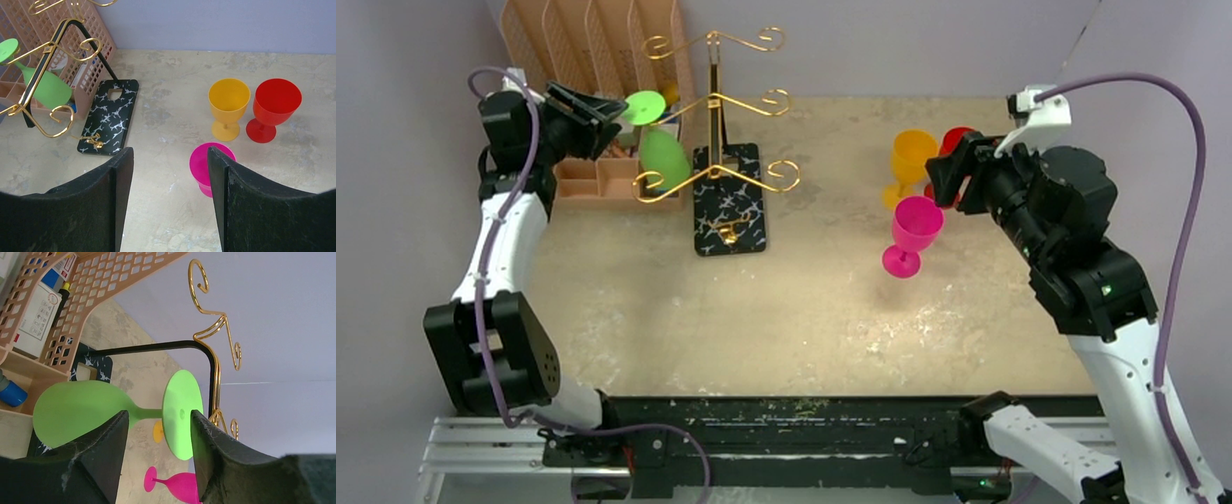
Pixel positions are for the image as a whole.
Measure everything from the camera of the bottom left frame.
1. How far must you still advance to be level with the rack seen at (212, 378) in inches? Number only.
4.4
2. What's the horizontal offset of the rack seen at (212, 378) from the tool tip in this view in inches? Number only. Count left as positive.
-2.6
